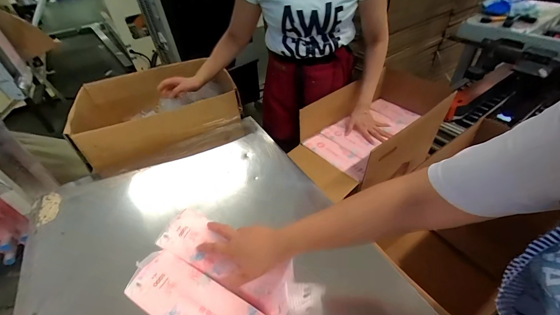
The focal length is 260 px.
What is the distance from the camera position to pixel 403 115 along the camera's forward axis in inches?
39.77

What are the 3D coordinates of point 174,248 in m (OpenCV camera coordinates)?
(-0.194, 0.167, 0.476)

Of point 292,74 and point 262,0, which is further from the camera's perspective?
point 292,74

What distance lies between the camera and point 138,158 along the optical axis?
917 mm

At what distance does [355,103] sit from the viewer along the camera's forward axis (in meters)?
1.034

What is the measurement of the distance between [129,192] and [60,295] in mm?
284

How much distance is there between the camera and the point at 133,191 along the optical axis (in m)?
0.774

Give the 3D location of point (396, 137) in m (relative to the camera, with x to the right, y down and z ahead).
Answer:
(0.339, -0.059, 0.755)

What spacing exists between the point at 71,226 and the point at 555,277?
0.915 metres

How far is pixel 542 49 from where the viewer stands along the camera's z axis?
3.730 feet

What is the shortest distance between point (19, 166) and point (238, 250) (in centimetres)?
146.1

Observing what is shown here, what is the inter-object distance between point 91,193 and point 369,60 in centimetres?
100.6

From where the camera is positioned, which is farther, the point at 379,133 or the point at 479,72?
the point at 479,72

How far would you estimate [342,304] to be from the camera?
679 mm

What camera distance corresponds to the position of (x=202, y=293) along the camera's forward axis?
41.4cm

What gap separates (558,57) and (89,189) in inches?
72.35

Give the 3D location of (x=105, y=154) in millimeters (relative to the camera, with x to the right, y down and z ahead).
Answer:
(-577, -11, 860)

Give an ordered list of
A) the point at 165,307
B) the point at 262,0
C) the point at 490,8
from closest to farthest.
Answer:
the point at 165,307 < the point at 262,0 < the point at 490,8

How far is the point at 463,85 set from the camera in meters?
1.763

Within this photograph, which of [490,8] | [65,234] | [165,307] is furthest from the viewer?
[490,8]

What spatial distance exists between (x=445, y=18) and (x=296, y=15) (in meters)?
1.708

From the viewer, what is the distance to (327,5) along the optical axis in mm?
791

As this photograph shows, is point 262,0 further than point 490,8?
No
